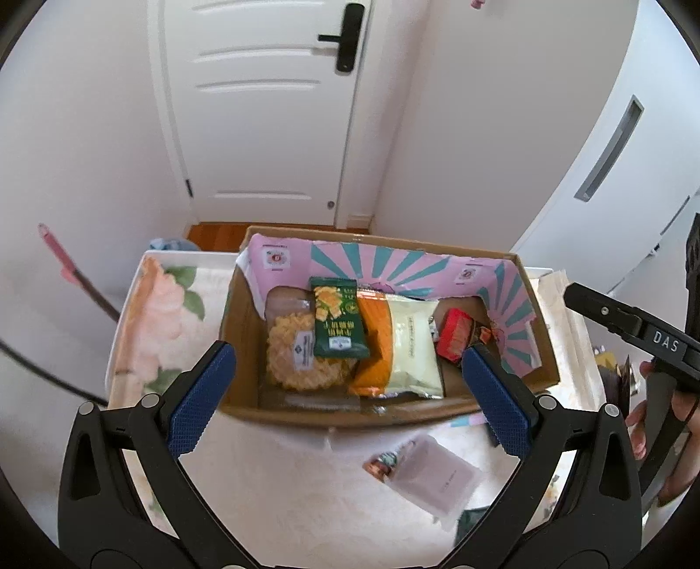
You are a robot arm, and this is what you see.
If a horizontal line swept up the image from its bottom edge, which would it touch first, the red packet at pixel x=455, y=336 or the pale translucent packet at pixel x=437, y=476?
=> the pale translucent packet
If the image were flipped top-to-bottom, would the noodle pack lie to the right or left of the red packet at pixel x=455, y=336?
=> left
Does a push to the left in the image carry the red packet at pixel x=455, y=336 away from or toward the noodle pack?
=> toward
